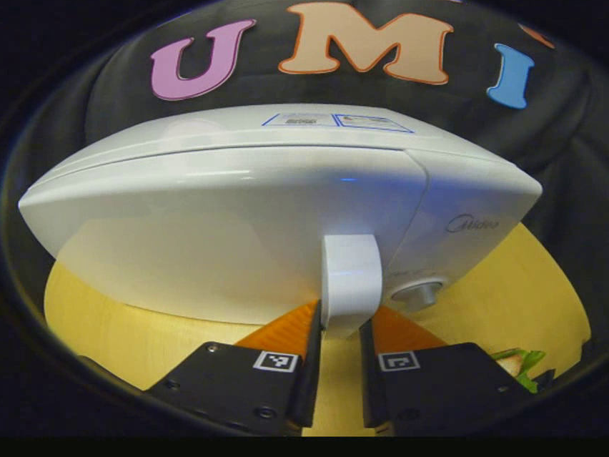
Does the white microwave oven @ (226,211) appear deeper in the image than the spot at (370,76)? No.
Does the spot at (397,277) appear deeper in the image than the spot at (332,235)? Yes.
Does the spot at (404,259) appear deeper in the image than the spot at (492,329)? No.
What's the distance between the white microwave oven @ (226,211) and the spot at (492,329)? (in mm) 340
